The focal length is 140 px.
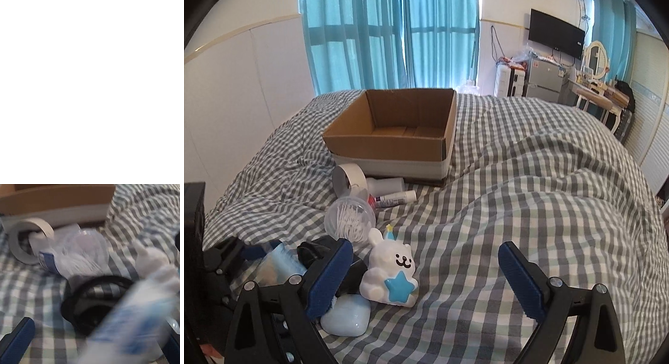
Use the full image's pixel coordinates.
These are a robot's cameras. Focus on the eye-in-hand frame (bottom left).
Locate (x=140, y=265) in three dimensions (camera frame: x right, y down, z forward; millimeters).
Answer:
(54, -9, 147)

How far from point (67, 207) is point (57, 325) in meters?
0.202

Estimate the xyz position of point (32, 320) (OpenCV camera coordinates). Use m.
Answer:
(-0.046, 0.036, 0.103)

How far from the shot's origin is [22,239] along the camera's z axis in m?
0.268

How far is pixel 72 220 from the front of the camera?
10.46 inches

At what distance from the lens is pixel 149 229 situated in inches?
9.07

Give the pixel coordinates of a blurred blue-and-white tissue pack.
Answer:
[127,328]

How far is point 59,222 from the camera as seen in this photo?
0.259m

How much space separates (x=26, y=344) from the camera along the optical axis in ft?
0.282

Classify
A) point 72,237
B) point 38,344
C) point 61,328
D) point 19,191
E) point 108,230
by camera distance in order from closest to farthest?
point 38,344 → point 61,328 → point 72,237 → point 108,230 → point 19,191

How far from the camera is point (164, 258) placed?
13.5 centimetres

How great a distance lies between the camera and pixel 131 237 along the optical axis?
0.839 feet

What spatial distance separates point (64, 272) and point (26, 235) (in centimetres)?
16.2

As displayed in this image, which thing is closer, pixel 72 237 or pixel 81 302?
pixel 81 302

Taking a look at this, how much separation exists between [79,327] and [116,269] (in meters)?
0.089

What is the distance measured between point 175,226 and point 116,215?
156mm

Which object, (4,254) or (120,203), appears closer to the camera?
(4,254)

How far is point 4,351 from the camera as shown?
0.062m
